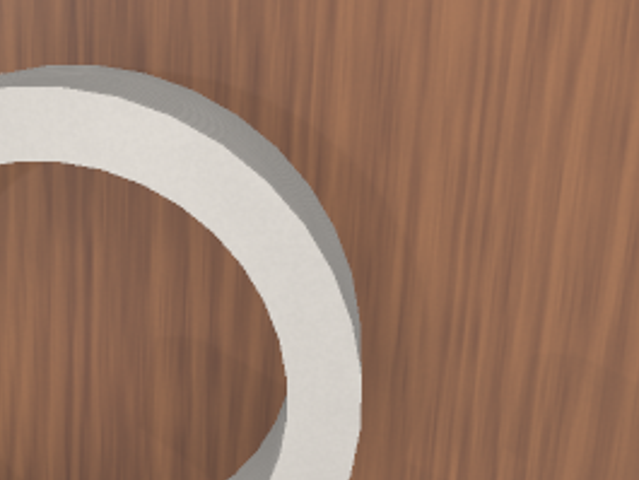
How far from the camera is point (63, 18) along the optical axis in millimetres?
181

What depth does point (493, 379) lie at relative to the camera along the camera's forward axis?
0.20m

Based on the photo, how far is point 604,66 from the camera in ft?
0.59

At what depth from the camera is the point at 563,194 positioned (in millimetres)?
188

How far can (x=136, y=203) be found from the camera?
0.623ft

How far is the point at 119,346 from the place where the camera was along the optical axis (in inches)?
7.79

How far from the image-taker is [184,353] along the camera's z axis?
0.20m
